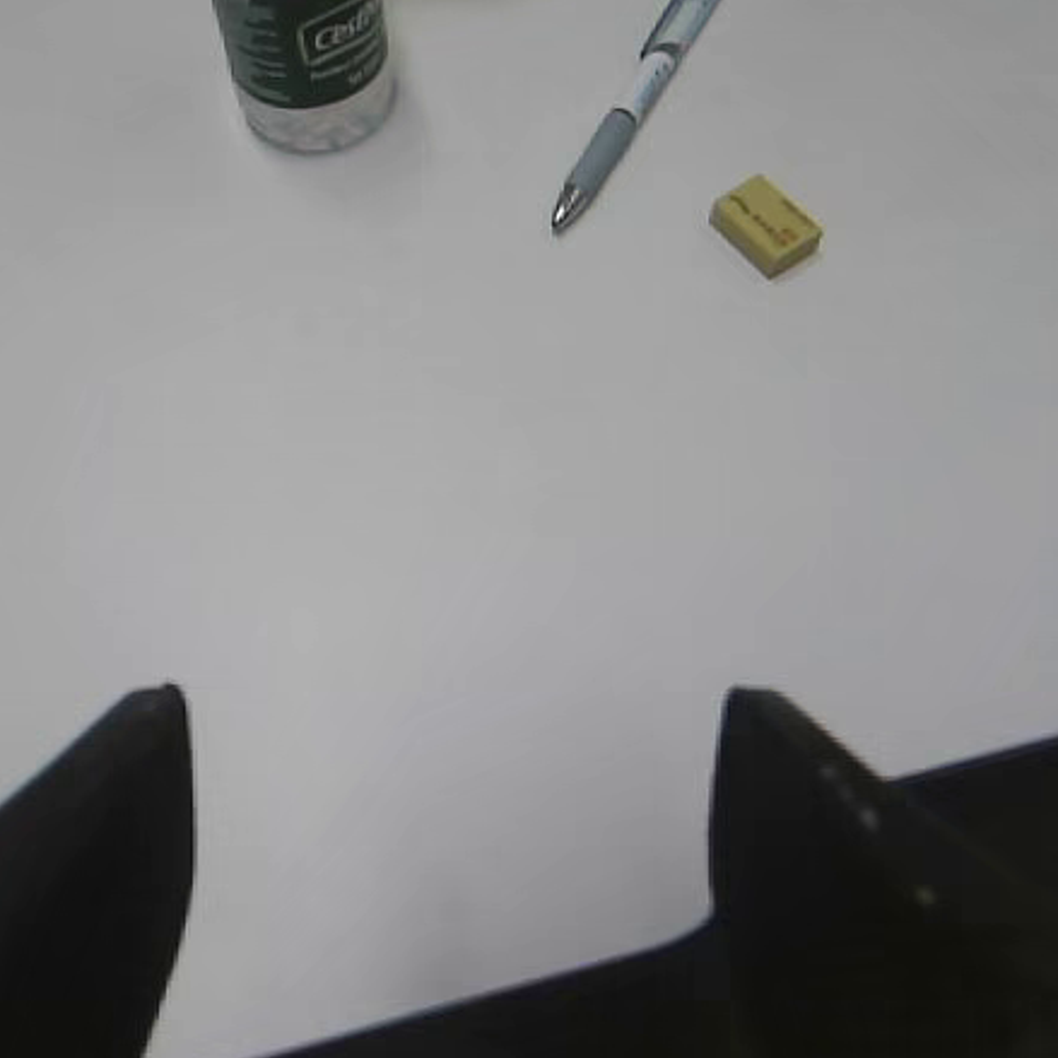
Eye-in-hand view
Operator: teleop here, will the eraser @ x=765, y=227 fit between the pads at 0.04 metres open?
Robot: Yes.
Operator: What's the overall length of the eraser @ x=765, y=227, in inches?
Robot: 1.3 inches.
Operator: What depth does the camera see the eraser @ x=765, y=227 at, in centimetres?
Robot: 40.1 centimetres.
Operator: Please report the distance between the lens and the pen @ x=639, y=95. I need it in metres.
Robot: 0.434 metres.
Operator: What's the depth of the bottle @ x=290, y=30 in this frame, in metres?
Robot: 0.386 metres.
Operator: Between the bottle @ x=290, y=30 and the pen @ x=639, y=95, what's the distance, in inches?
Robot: 5.2 inches.
